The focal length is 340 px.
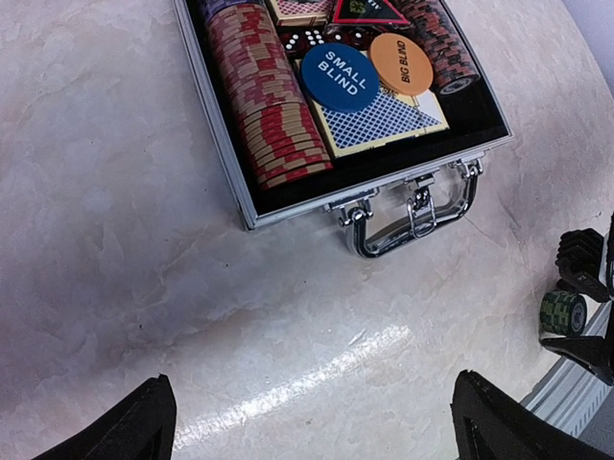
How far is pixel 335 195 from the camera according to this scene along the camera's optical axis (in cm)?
16.9

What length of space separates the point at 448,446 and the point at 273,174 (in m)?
0.236

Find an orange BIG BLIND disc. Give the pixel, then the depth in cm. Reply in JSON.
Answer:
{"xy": [401, 63], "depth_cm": 19.7}

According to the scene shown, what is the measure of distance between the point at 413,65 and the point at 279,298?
0.564 ft

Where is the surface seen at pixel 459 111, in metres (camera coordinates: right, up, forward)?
(0.109, 0.086, 0.217)

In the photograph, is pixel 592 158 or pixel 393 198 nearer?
pixel 393 198

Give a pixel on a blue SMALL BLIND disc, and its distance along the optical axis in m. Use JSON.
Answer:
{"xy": [340, 77], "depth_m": 0.183}

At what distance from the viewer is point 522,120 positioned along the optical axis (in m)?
0.272

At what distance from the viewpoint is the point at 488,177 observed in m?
0.246

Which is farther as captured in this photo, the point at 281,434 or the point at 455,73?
the point at 455,73

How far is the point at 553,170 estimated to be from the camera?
27.9cm

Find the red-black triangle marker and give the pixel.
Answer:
(369, 10)

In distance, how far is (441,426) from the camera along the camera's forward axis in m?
0.210

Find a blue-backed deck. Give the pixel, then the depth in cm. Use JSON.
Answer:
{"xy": [384, 120], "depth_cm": 19.3}

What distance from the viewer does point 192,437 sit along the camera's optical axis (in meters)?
0.163

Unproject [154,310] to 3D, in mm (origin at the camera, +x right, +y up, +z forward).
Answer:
(-83, -43, 168)

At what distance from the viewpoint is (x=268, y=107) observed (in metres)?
0.153

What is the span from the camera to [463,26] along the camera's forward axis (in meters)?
0.267

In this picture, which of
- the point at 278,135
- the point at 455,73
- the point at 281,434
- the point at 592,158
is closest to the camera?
the point at 278,135

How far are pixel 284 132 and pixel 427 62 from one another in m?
0.127

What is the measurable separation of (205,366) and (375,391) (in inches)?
4.22
